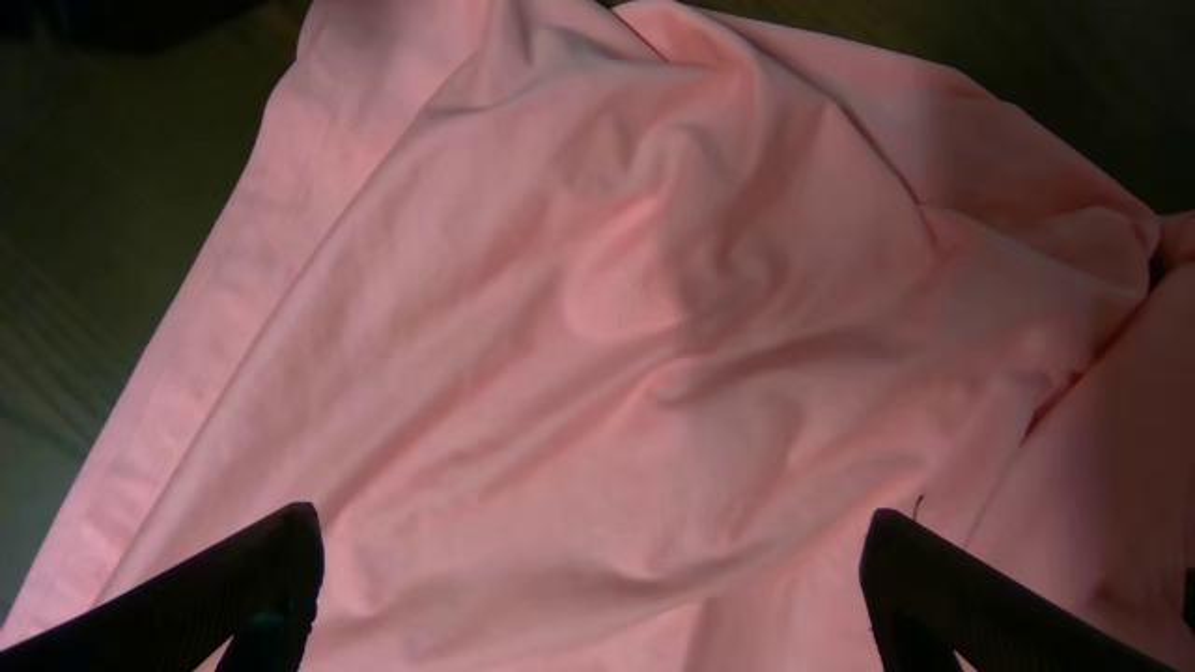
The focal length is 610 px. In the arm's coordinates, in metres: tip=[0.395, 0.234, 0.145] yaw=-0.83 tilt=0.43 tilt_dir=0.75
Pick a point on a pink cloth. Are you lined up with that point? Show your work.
Pink cloth: pixel (661, 288)
Going straight down, the gripper lands at: (595, 419)
Offset right in the picture ≈ 0.027 m
Offset up in the picture ≈ 0.054 m
Picture right, in the arm's axes = (cos(yaw), sin(yaw)) = (cos(-0.83), sin(-0.83)) = (0.675, -0.738)
Picture up, in the arm's axes = (-sin(yaw), cos(yaw)) = (0.738, 0.675)
Move = offset right · picture right + offset up · picture up = 0.027 · (0.675, -0.738) + 0.054 · (0.738, 0.675) = (0.058, 0.017) m
Target = tip + move = (0.395, 0.234) + (0.058, 0.017) = (0.453, 0.251) m
Distance to move = √(0.058² + 0.017²) = 0.060 m
Lined up (within 0.02 m)? 0.060 ≥ 0.02, so no
